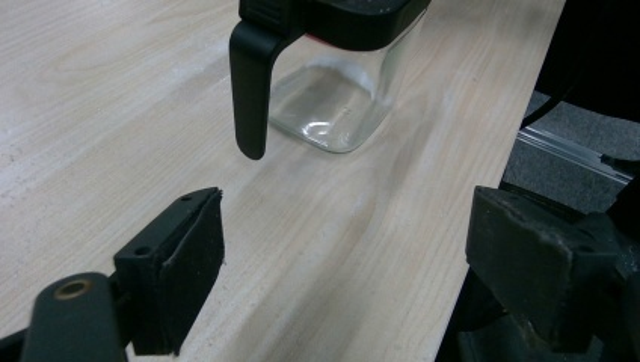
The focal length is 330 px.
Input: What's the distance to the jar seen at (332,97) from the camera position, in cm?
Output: 20.9cm
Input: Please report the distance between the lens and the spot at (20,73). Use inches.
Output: 7.8in
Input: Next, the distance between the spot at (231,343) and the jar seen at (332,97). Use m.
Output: 0.149m
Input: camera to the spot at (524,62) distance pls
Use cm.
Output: 25.5cm
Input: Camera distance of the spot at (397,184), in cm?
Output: 17.5cm
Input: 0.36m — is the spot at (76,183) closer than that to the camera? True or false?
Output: true
